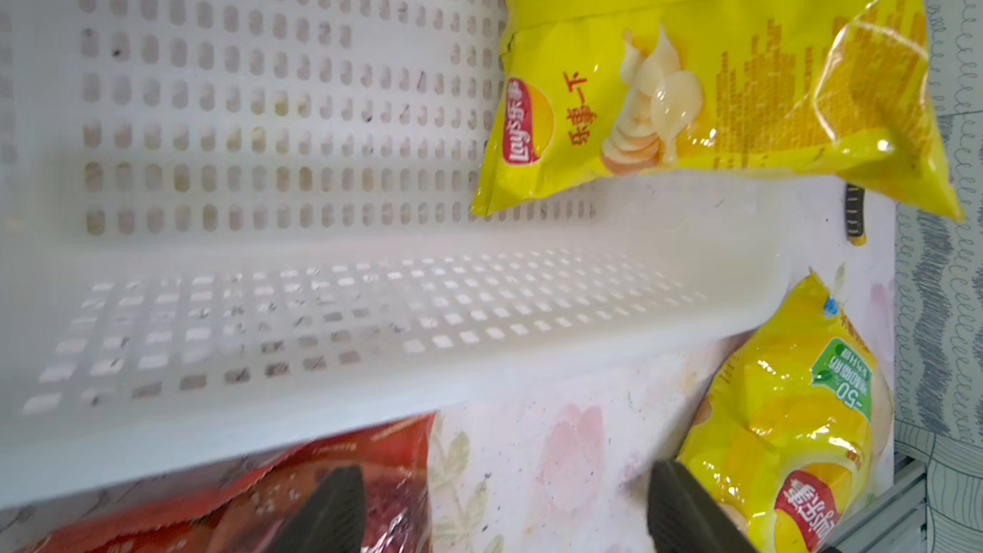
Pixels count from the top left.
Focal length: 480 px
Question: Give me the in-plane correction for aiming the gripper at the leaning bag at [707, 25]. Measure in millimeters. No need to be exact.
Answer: right: 78 mm, up: 67 mm

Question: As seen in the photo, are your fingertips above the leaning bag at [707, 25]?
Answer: no

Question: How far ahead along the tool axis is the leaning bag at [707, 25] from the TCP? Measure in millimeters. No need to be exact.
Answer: approximately 139 mm

